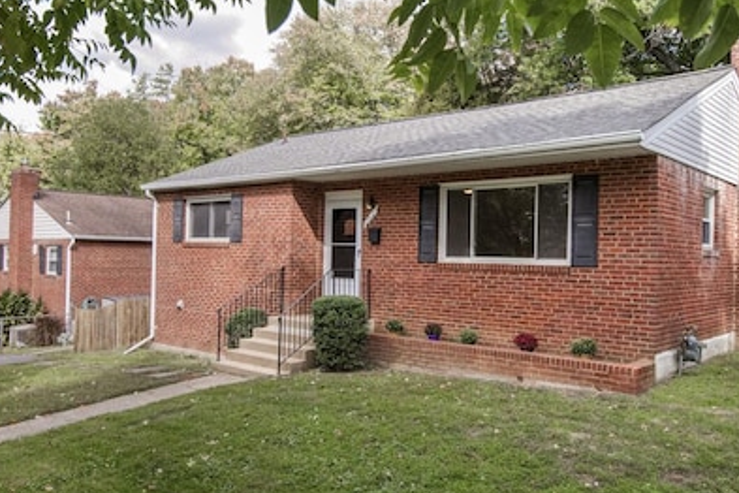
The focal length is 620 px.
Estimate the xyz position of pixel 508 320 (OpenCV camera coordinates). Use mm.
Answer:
(2193, 1179, 9891)

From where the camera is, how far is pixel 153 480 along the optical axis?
524 cm

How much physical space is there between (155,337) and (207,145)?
69.2 ft

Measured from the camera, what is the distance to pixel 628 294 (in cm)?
883

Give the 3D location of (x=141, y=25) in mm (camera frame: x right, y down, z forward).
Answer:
(-1572, -1522, 4280)

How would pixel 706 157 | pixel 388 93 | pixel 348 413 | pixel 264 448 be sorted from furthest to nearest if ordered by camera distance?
1. pixel 388 93
2. pixel 706 157
3. pixel 348 413
4. pixel 264 448

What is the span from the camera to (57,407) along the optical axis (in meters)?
8.11

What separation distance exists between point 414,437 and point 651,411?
2.97 metres

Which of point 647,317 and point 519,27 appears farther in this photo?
point 647,317

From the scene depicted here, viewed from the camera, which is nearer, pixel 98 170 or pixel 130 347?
pixel 130 347

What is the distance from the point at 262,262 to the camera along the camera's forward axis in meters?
12.9

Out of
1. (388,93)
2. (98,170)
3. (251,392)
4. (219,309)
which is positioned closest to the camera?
(251,392)

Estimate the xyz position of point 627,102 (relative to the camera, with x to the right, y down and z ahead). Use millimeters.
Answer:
(4267, -2382, 10516)

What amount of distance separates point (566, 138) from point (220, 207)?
8061mm

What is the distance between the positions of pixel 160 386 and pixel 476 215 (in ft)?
18.9

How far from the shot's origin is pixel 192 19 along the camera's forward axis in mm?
4615

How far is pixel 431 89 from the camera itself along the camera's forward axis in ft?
6.12

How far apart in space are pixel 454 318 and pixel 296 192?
417cm

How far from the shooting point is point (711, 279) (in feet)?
35.6

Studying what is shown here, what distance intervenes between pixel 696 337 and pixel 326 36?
22.2 meters

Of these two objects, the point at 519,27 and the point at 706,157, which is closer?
the point at 519,27

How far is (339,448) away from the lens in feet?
19.2

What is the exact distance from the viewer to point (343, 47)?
27941 mm
